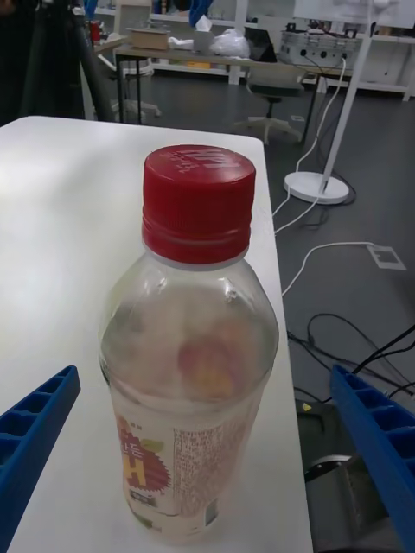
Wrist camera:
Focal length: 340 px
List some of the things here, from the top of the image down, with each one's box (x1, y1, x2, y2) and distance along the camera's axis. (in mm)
1. black tripod: [19, 0, 115, 122], 1186 mm
2. office chair: [98, 0, 162, 117], 2880 mm
3. black laptop: [245, 27, 277, 63], 2278 mm
4. white plastic bag: [210, 29, 250, 58], 2258 mm
5. cardboard box: [128, 29, 169, 50], 2248 mm
6. tissue box: [194, 30, 214, 54], 2293 mm
7. wooden desk: [93, 36, 129, 54], 2201 mm
8. wooden desk: [114, 46, 342, 143], 2210 mm
9. office chair: [235, 64, 306, 144], 2838 mm
10. plastic bottle with red cap: [100, 145, 278, 543], 100 mm
11. white stand with round base: [284, 171, 349, 205], 2360 mm

